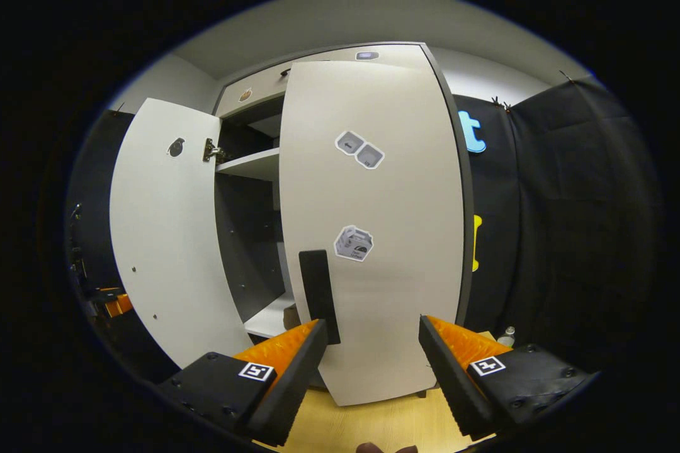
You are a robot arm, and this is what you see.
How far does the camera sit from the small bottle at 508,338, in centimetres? 45 cm.
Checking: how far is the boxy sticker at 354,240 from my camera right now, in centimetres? 29 cm.
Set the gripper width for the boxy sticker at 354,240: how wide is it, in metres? 0.05 m.
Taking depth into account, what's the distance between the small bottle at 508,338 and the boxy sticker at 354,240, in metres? 0.65 m.
